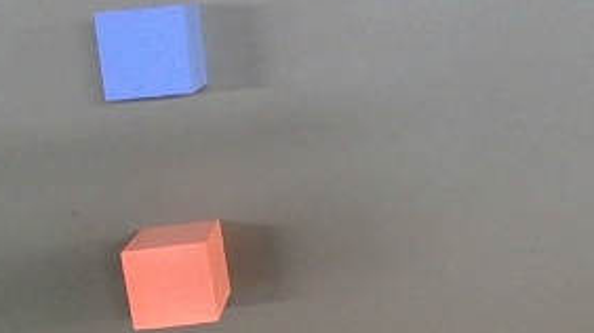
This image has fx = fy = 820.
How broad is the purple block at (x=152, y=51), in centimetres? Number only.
7
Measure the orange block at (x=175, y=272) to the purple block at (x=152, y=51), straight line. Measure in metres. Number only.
0.16
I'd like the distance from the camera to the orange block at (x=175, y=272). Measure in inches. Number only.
23
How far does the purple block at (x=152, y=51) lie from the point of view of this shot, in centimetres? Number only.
55
